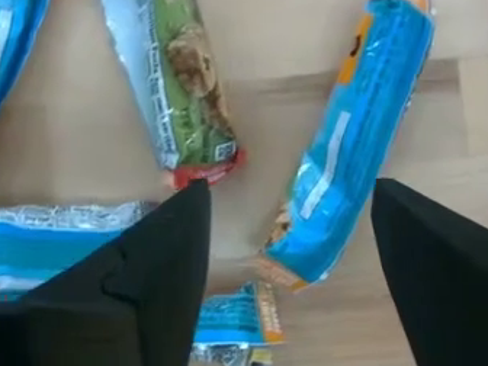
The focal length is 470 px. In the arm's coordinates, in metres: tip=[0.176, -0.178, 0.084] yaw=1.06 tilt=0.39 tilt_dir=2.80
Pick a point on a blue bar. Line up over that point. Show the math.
Blue bar: pixel (355, 148)
Spot straight below the gripper: (297, 177)
Offset right in the picture ≈ 0.022 m
Offset up in the picture ≈ 0.012 m
Picture right, in the arm's axes = (cos(yaw), sin(yaw)) = (cos(1.06), sin(1.06)) = (0.489, 0.872)
Picture up, in the arm's axes = (-sin(yaw), cos(yaw)) = (-0.872, 0.489)
Move = offset right × picture right + offset up × picture up = 0.022 × (0.489, 0.872) + 0.012 × (-0.872, 0.489) = (0.000, 0.025) m
New position = tip + move = (0.176, -0.178) + (0.000, 0.025) = (0.176, -0.153) m
Distance to move = √(0.000² + 0.025²) = 0.025 m
Lined up to begin with (within 0.02 m)? 0.025 ≥ 0.02, so no
